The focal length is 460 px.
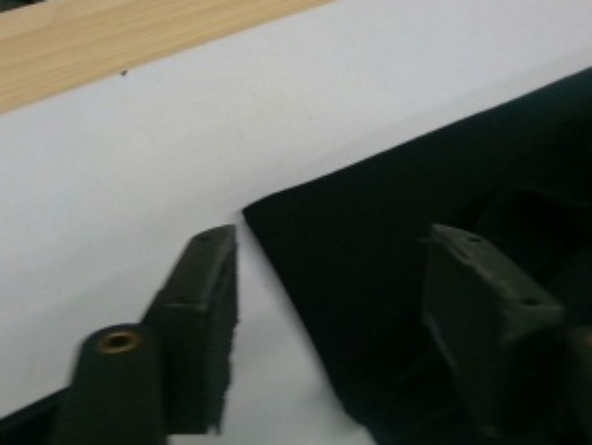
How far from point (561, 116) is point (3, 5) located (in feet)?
4.694

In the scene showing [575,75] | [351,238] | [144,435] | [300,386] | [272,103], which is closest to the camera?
[144,435]

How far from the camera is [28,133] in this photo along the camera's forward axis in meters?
0.199

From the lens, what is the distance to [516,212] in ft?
0.613

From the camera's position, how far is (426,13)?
0.863 feet

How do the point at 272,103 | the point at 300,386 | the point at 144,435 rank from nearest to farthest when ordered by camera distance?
the point at 144,435 < the point at 300,386 < the point at 272,103

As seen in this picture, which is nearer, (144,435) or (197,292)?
(144,435)

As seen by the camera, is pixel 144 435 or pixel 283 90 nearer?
pixel 144 435

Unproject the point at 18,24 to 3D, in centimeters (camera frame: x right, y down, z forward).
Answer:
(-15.8, -11.2, 26.1)

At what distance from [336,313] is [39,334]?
0.347 ft

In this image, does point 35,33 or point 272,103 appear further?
point 35,33

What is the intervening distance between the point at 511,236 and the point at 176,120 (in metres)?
0.152

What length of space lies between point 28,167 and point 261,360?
126 mm

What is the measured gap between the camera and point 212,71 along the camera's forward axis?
22.7 cm

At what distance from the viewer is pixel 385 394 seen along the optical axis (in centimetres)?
15.9

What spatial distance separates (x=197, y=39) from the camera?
0.268 m

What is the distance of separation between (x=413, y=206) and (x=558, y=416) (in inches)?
5.32

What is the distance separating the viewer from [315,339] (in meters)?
0.167

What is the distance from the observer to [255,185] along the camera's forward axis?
0.647 ft

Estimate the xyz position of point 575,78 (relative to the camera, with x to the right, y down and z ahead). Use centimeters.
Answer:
(14.6, -7.5, 24.3)

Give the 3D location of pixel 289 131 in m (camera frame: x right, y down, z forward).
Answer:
(-0.003, -0.041, 0.213)

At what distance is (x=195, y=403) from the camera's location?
0.075 metres

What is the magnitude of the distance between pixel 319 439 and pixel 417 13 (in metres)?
0.227
